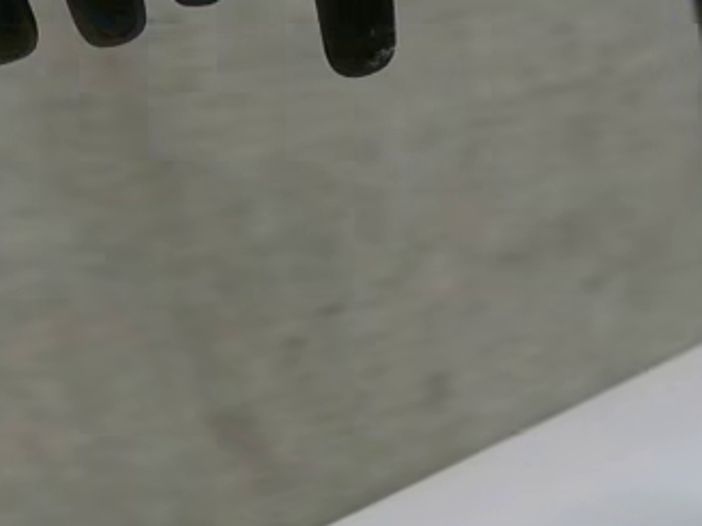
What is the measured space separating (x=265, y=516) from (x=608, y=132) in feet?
1.612

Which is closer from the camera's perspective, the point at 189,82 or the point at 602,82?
the point at 189,82

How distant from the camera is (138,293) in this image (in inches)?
24.90

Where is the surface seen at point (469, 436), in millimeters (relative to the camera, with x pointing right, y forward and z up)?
(106, 754, -156)

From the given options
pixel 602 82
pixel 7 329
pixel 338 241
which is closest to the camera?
pixel 7 329

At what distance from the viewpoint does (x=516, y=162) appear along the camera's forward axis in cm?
78.4

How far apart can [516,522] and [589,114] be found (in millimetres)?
412

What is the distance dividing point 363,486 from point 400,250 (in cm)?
20.3

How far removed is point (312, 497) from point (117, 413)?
17.5 cm

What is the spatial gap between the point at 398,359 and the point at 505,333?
114 mm

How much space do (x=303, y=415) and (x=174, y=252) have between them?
169 mm

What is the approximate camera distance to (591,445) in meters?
0.707

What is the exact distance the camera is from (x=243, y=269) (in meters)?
0.668

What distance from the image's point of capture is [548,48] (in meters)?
0.804

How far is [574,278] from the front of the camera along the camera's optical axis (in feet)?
2.655

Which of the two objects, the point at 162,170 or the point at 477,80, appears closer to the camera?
the point at 162,170

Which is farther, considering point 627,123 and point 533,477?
point 627,123

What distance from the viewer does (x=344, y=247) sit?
70.6 centimetres

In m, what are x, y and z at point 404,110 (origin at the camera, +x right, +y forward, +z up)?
(0.047, 0.734, 0.132)

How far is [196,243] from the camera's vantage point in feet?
2.139

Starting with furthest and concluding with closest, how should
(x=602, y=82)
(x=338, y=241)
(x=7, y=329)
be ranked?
(x=602, y=82) > (x=338, y=241) > (x=7, y=329)

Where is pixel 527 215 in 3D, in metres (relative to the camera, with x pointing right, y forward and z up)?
(0.164, 0.787, 0.044)

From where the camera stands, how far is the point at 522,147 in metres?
0.788
